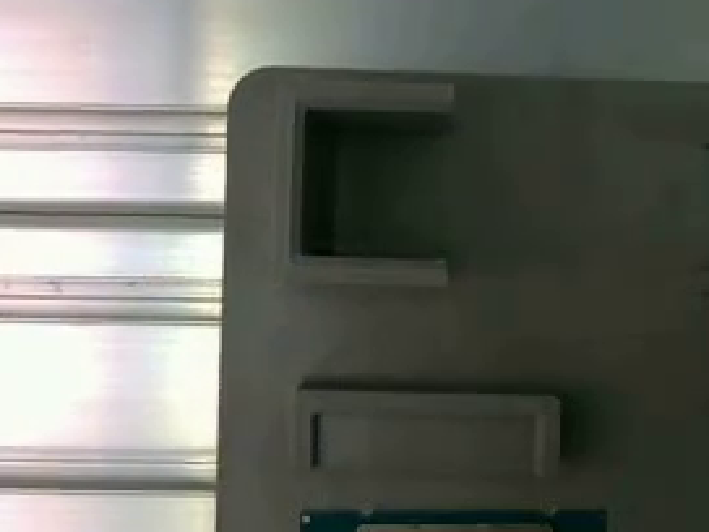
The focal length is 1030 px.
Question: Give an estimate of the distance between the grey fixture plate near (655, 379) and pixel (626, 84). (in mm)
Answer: 68 millimetres or so.

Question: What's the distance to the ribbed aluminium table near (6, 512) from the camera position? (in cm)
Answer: Maybe 24.4 centimetres.

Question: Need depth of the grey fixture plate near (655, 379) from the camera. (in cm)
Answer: The grey fixture plate near (655, 379) sits about 23.5 centimetres away.

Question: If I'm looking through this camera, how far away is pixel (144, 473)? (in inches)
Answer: The camera is 9.6 inches from pixel (144, 473).

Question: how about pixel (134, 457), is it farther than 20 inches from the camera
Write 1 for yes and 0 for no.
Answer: 0

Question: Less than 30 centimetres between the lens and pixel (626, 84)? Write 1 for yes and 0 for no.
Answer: 1

